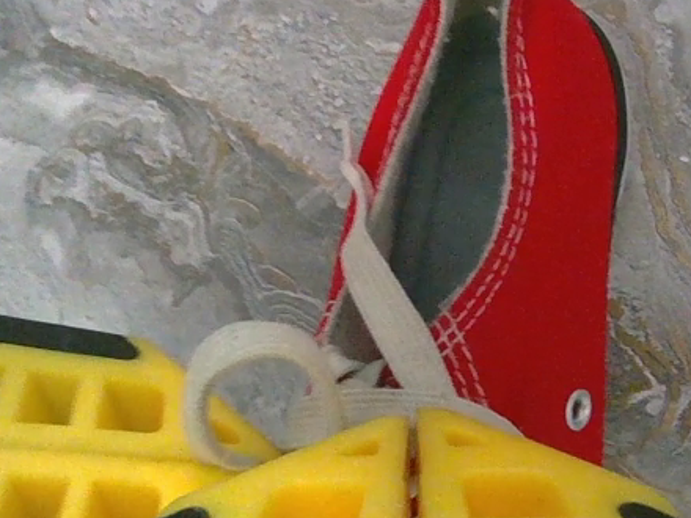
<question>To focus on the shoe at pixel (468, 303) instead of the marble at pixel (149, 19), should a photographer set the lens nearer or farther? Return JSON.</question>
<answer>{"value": "nearer"}</answer>
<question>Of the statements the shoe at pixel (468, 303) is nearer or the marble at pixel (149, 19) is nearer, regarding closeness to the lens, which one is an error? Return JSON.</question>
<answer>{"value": "the marble is nearer"}</answer>
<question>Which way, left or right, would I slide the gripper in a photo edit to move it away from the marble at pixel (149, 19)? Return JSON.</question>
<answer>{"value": "right"}</answer>
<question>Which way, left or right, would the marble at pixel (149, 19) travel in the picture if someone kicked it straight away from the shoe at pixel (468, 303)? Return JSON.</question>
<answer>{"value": "left"}</answer>
